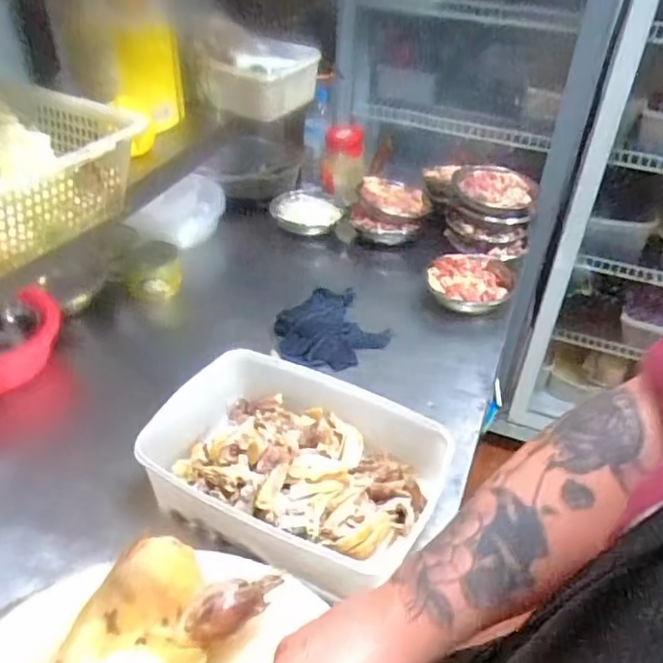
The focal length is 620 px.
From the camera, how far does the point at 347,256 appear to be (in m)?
1.308

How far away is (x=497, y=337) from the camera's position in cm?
105.3

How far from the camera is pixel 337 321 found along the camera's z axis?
1.045 metres

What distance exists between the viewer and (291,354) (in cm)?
99.4

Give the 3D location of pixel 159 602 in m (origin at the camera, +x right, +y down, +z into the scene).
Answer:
(-0.131, 0.207, 0.474)

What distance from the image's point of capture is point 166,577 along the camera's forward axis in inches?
19.78

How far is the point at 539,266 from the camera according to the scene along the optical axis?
123.9 centimetres

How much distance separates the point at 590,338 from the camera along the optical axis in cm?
168.6

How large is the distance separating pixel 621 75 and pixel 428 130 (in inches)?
22.32

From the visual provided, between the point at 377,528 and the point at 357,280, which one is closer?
the point at 377,528

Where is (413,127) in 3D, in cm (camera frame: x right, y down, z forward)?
(19.8, -48.9, 148.7)

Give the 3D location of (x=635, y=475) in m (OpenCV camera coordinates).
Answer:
(0.190, 0.090, 0.387)

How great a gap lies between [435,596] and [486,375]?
61.1cm

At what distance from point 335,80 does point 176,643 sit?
1.166 m

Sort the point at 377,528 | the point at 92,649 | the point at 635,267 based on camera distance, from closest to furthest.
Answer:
the point at 92,649 → the point at 377,528 → the point at 635,267

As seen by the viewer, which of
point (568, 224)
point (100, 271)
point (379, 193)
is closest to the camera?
point (100, 271)

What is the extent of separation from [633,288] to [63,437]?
137.4 cm

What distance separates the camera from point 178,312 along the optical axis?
1151mm

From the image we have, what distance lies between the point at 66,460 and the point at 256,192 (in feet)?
2.183

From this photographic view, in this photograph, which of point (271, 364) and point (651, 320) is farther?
point (651, 320)

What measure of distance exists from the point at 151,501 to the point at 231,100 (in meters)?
0.675

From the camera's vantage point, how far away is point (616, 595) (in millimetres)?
245

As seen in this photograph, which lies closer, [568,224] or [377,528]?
[377,528]
